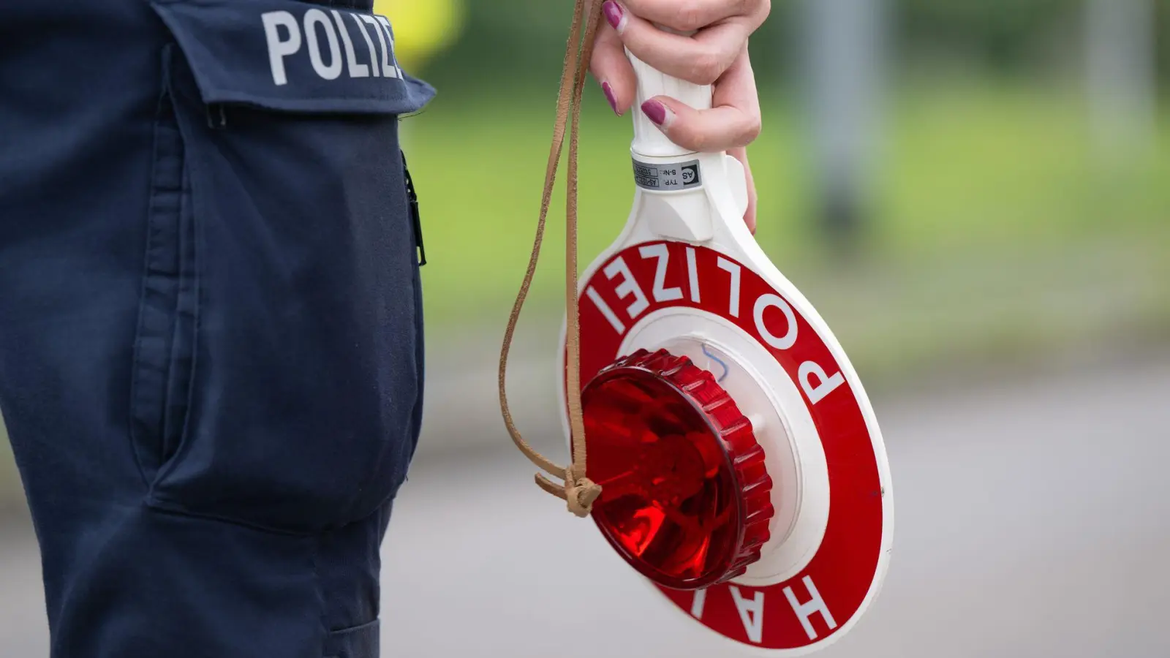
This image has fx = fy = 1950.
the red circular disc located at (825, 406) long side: 15 cm
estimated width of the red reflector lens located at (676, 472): 8 cm
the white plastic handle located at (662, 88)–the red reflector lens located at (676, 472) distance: 13 cm
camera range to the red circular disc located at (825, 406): 65 cm
